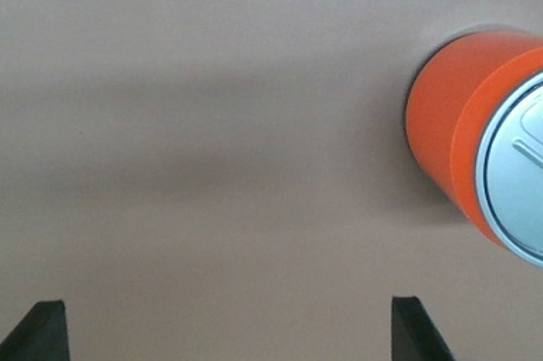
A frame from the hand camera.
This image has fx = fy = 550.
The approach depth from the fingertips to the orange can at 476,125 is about 254 millimeters.
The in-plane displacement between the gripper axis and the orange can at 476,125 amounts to 173 millimeters right and 15 millimeters up.
